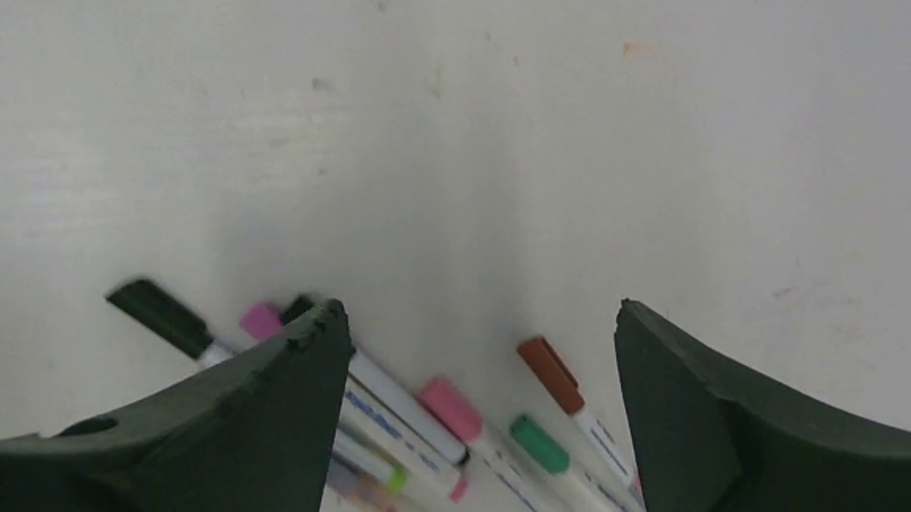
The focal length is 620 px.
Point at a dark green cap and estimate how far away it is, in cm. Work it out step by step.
Position in the image: (527, 434)
Opposite edges: (514, 421), (564, 470)
Span in the image = sqrt((564 - 514)**2 + (470 - 421)**2) = 70 px
Real span ~ 3.3 cm
Distance from the camera = focal length * real span / span in the image = 620 * 3.3 / 70 = 29.2 cm
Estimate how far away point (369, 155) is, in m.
0.261
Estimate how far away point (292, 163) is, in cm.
25.3
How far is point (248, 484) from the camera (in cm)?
8.7
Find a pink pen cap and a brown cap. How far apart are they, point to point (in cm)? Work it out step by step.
Pink pen cap: pixel (440, 396), depth ~ 26.7 cm
Brown cap: pixel (538, 352), depth ~ 27.9 cm
Offset in the image plane ~ 4.7 cm
Depth offset = 27.9 - 26.7 = 1.2 cm
Straight-line distance = sqrt(offset in the image plane**2 + depth offset**2) = sqrt(4.7**2 + 1.2**2) = 4.9 cm
